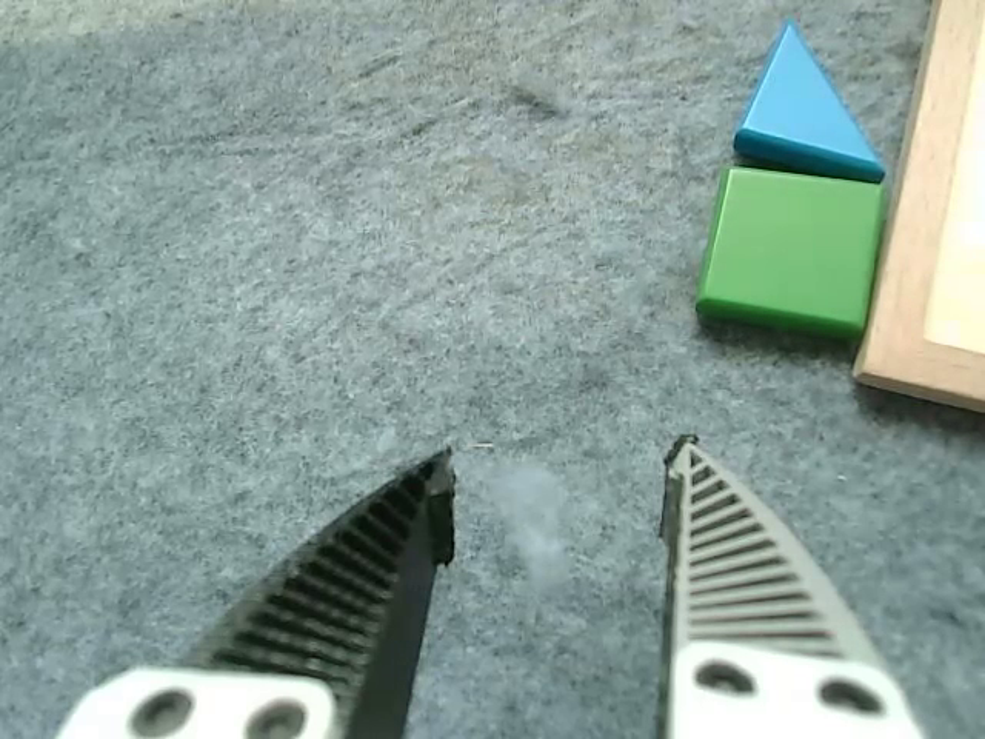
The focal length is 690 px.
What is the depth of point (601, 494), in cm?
15.9
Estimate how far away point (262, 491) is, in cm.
17.4
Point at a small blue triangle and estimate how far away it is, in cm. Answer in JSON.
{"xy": [798, 127], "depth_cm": 16.2}
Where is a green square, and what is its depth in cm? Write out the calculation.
Pixel: (791, 253)
Endpoints: (779, 325), (802, 176)
Apparent size = √((802 − 779)² + (325 − 176)²) = 151 px
True size ≈ 3.5 cm
Depth = focal length × true size / apparent size = 690 × 3.5 / 151 = 16.0 cm
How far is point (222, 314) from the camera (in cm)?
19.1
